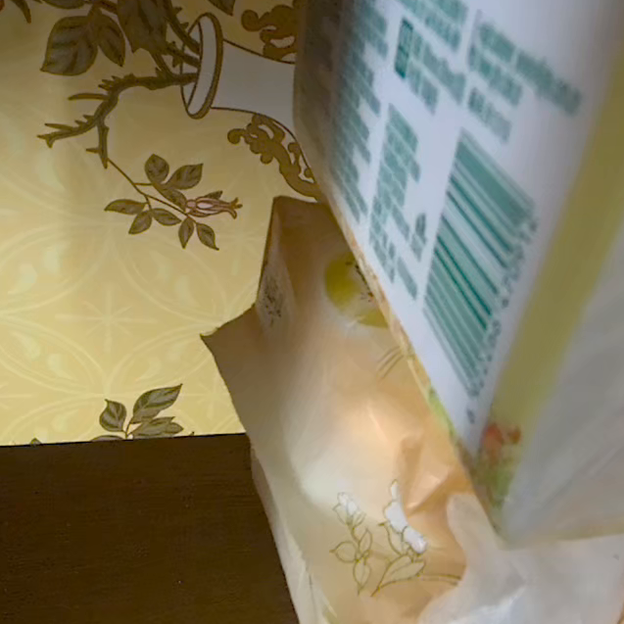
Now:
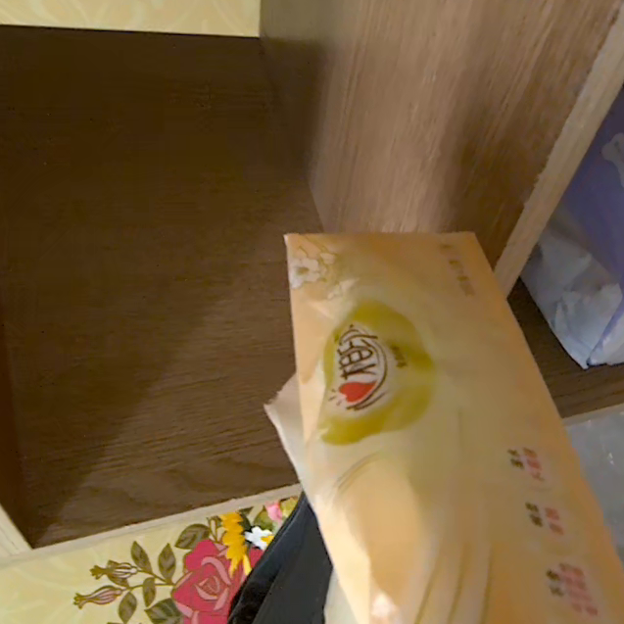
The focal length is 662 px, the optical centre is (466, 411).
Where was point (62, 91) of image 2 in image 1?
[62, 506]
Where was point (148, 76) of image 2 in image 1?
[157, 476]
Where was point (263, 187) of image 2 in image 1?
[274, 593]
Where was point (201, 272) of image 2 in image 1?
out of view
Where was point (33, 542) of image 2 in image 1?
out of view
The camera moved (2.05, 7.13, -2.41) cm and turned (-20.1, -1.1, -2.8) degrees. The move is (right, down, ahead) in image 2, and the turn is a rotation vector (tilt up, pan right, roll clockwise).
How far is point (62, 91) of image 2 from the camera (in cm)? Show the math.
Match in image 1: (62, 506)
Lens distortion: small, but non-square pixels can throw off triangulation
Estimated depth ≈ 32.2 cm
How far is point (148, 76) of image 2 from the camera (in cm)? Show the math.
Match in image 1: (157, 476)
Lens distortion: small, but non-square pixels can throw off triangulation
Estimated depth ≈ 34.5 cm
